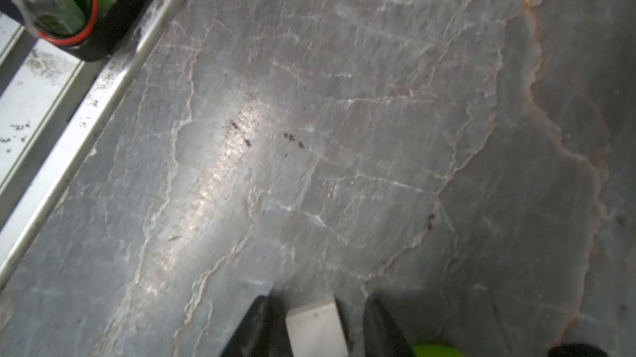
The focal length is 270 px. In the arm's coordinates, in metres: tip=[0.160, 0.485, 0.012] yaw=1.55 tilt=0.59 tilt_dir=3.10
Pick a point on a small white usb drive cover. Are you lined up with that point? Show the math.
Small white usb drive cover: pixel (315, 332)
Going straight down, the gripper lands at: (321, 310)
Offset right in the image: about -0.002 m
Offset up in the image: about -0.006 m
Image right, in the arm's axes = (cos(yaw), sin(yaw)) = (cos(1.55), sin(1.55)) = (0.021, 1.000)
Image up, in the arm's axes = (-sin(yaw), cos(yaw)) = (-1.000, 0.021)
Move = offset right * image right + offset up * image up = -0.002 * (0.021, 1.000) + (-0.006) * (-1.000, 0.021) = (0.006, -0.002) m
Goal = tip + move = (0.160, 0.485) + (0.006, -0.002) = (0.166, 0.483) m
Distance to move = sqrt(0.006^2 + (-0.002)^2) = 0.006 m
Lined up (within 0.02 m)? 0.006 < 0.02, so yes
